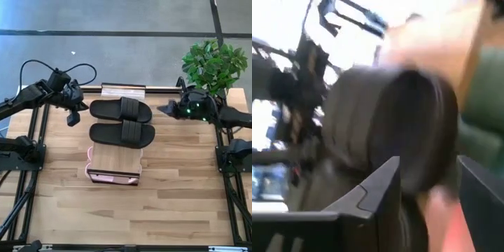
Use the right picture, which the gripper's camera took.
> Quick one: lateral offset from the jaws to the black slide near (391, 122) (meters)?
0.027 m to the left
> How far ahead, along the approach direction, is the black slide near (391, 122) from the gripper fingers (meters)?
approximately 0.091 m
